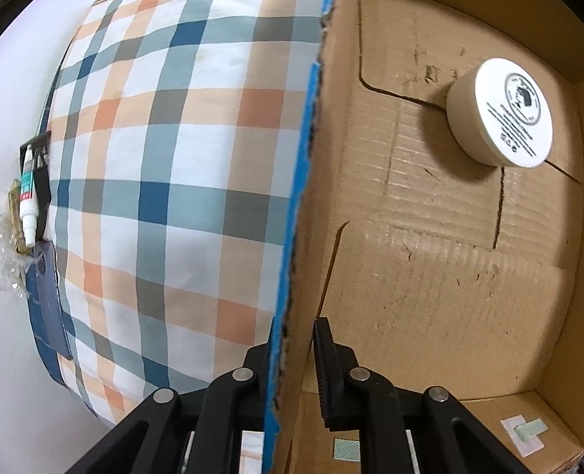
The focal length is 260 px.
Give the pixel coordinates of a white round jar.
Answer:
[502, 112]

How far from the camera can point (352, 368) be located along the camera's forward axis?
79mm

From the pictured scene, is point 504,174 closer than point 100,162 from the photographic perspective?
Yes

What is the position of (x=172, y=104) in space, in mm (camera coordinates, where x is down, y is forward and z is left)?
(-101, 160, 89)

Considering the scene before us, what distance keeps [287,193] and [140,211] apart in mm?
112

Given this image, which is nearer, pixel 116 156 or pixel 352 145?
pixel 352 145

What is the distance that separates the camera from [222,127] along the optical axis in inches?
6.18

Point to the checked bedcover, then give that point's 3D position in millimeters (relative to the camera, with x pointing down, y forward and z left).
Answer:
(161,173), at (-47, 165, 94)

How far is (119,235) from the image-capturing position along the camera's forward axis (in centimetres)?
17.5

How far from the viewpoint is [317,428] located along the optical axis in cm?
12.1

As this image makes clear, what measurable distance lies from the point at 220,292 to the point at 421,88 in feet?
0.635

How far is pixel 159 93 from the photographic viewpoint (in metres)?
0.160

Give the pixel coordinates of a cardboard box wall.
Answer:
(296, 232)

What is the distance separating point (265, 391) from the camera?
6.8 cm

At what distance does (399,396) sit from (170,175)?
0.182 meters

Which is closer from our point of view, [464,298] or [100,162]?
[464,298]

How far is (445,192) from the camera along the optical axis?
0.140 meters

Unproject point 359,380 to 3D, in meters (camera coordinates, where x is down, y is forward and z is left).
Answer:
(0.044, 0.069, -0.021)

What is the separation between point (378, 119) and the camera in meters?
0.140

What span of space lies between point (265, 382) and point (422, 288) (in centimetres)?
11.5
